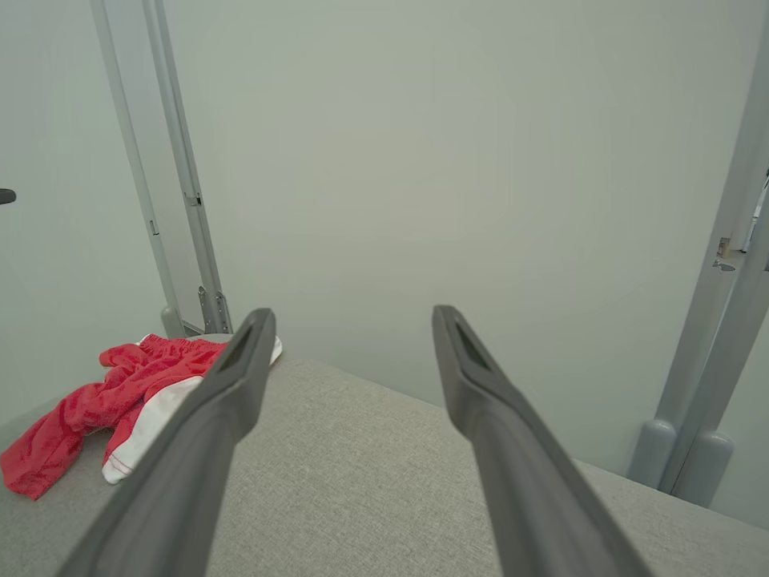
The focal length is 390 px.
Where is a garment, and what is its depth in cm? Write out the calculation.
Pixel: (155, 363)
Opposite edges: (12, 490), (180, 339)
Size in the image = √((180 − 12)² + (490 − 339)²) = 226 px
Physical size ≈ 24.2 cm
Depth = focal length × physical size ÷ size in the image = 390 × 24.2 ÷ 226 = 41.8 cm
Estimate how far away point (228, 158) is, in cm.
87.4
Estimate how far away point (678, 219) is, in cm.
44.7
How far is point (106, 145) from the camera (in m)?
0.80
